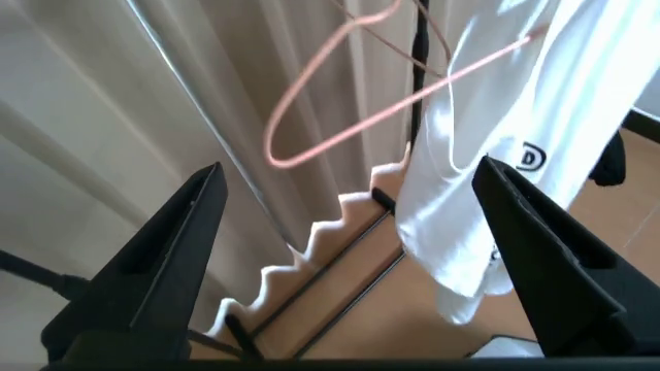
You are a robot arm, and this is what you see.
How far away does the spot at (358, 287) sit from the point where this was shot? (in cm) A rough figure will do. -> 125
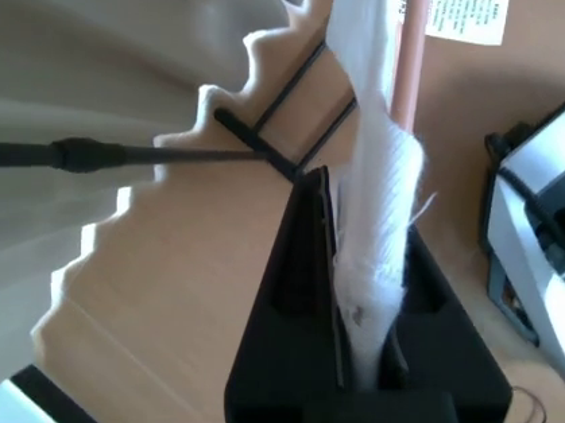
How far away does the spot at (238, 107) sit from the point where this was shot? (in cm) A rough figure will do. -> 124
